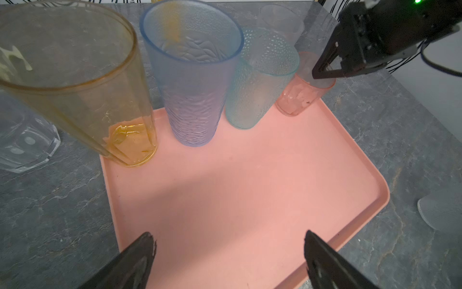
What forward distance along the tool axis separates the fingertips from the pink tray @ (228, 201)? Around 0.102 m.
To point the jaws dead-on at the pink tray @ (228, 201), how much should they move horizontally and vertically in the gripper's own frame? Right: 0.001 m / down: 0.071 m.
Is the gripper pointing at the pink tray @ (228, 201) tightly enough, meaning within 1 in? No.
